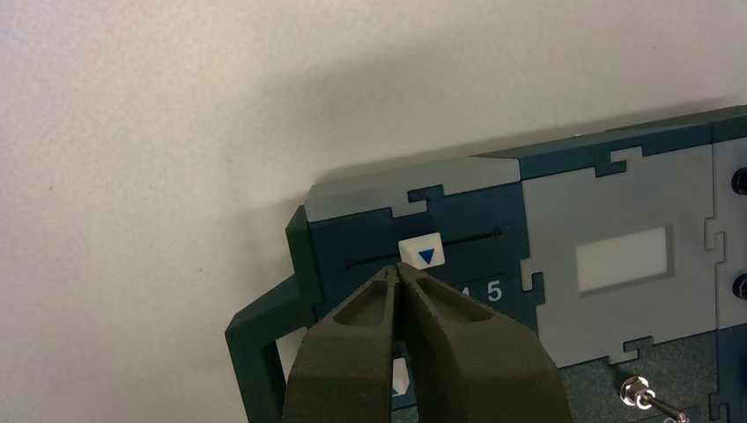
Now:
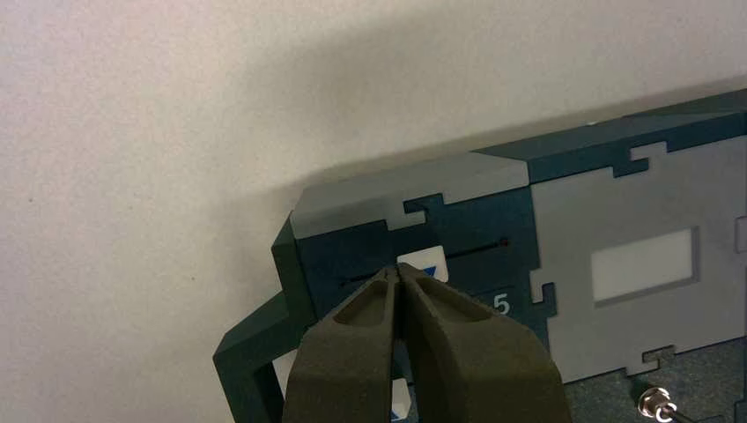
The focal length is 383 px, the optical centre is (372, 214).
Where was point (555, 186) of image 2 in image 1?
[543, 182]
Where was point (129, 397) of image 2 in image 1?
[129, 386]
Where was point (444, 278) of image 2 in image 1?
[441, 263]
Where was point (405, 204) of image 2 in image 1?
[409, 193]
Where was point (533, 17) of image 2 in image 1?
[525, 38]
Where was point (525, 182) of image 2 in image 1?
[517, 178]
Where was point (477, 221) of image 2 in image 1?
[473, 212]
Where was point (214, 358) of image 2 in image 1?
[226, 333]
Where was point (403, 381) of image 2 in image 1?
[402, 360]
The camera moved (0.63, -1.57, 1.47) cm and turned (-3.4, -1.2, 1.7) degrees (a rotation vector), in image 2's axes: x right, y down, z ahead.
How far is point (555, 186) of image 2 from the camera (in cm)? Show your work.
In image 1: (543, 182)
Lens distortion: small
Corrected for the turn = (543, 182) rotated by (3.4, 1.2, -1.7) degrees = (553, 153)
Shift in y = 153 - 186 = -33 px
Pixels from centre = 153 - 214 = -61 px
Depth = (focal length * move down - pixels from centre * move ahead) / shift = (383 * (-1.57) - (-61) * 1.47) / (-33) = (-601.31 - (-89.67)) / (-33) = -511.64 / (-33) = 15.5 cm
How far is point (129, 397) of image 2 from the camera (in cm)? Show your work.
In image 1: (129, 386)
Lens distortion: small
Corrected for the turn = (129, 386) rotated by (3.4, 1.2, -1.7) degrees = (151, 364)
Shift in y = 364 - 397 = -33 px
Pixels from centre = 364 - 214 = 150 px
Depth = (focal length * move down - pixels from centre * move ahead) / shift = (383 * (-1.57) - 150 * 1.47) / (-33) = (-601.31 - 220.5) / (-33) = -821.81 / (-33) = 24.9 cm
